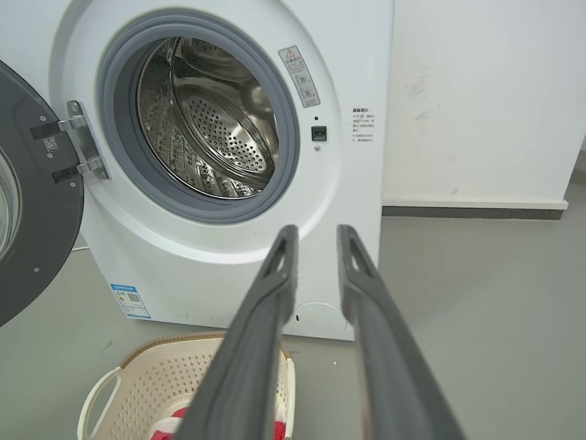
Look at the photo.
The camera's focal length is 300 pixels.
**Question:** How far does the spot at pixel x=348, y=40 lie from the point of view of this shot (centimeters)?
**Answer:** 36.3 centimeters.

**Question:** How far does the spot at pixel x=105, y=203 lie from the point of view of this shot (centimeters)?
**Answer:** 60.0 centimeters.

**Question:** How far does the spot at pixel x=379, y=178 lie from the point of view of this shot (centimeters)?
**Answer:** 44.5 centimeters.

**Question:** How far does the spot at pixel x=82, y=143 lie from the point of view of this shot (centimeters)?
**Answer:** 53.3 centimeters.

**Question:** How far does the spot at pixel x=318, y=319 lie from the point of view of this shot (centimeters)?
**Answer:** 64.1 centimeters.

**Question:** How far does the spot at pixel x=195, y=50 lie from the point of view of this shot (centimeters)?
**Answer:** 77.9 centimeters.

